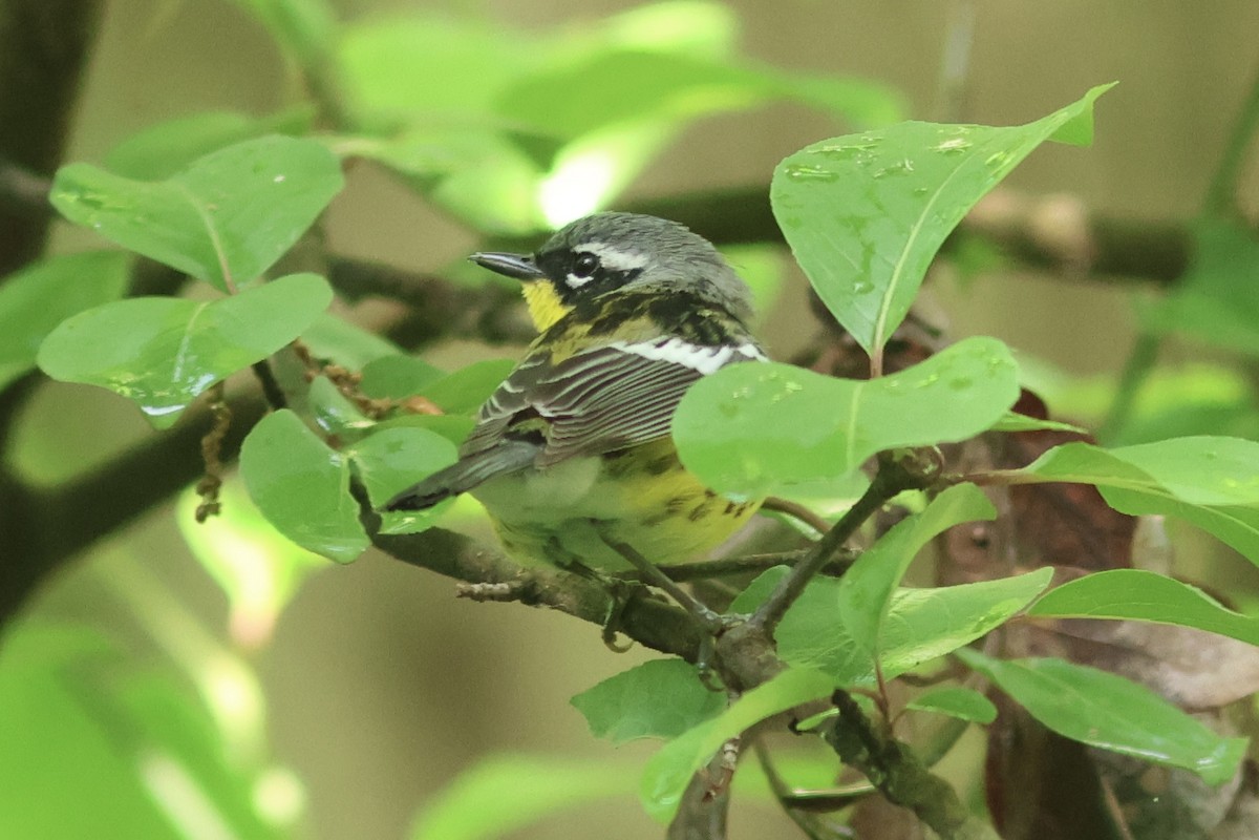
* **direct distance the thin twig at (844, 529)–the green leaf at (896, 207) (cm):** 5.6
